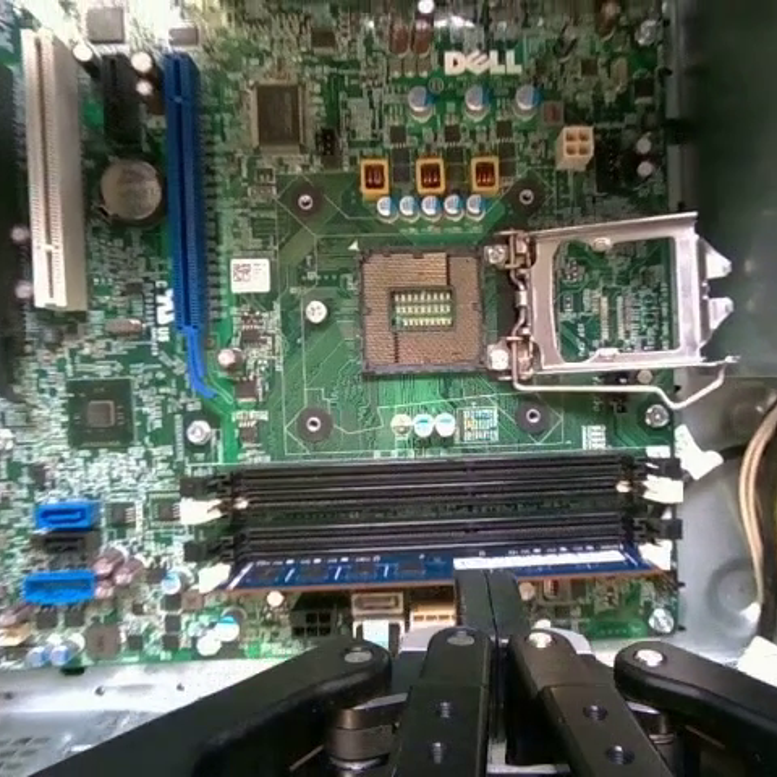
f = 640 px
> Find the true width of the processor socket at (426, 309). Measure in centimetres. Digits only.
4.0
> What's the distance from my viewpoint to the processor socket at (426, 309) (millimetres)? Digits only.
217
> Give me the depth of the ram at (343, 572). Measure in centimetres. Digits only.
20.1
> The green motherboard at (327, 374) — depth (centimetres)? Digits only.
21.7
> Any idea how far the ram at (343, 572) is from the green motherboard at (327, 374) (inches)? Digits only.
2.6
